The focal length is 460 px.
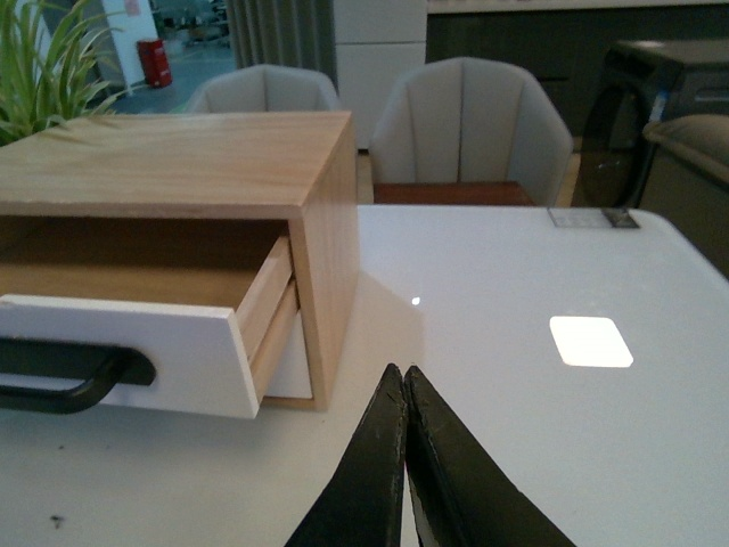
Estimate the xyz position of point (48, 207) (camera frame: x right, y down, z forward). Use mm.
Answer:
(-239, -54, 340)

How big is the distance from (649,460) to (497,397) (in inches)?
5.46

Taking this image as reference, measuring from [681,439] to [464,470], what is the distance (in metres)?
0.458

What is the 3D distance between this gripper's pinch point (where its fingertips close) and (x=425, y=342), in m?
0.439

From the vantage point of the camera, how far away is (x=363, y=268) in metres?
0.666

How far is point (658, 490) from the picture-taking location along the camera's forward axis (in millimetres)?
373

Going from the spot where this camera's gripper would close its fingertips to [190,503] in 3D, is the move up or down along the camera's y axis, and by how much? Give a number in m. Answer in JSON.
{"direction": "down", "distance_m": 0.161}

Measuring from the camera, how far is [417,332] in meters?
0.548

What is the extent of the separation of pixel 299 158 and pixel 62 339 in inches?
9.03

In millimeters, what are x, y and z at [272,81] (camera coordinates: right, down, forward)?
(-256, -550, 1259)

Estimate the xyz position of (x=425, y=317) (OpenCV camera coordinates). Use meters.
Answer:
(0.076, 0.048, 0.570)

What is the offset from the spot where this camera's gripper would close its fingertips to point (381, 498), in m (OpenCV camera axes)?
(-0.006, 0.008, -0.037)

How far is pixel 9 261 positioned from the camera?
1.428ft

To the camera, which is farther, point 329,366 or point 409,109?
point 409,109

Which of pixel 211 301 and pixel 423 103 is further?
pixel 423 103

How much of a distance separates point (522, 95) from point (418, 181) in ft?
1.088

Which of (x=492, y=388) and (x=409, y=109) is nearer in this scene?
(x=492, y=388)

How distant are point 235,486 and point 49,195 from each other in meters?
0.277

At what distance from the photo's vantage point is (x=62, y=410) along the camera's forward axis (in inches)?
9.37

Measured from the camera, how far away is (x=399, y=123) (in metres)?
1.155

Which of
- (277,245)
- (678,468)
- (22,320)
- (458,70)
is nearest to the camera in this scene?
(22,320)

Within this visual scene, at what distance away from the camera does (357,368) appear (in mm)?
493

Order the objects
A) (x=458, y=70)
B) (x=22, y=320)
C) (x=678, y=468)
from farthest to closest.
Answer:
(x=458, y=70), (x=678, y=468), (x=22, y=320)

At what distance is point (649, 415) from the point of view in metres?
0.437

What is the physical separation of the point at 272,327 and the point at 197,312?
7.7 centimetres

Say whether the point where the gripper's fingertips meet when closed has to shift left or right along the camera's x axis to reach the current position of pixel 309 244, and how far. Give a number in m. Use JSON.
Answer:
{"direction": "left", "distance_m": 0.048}

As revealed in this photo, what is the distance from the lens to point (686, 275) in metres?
0.636
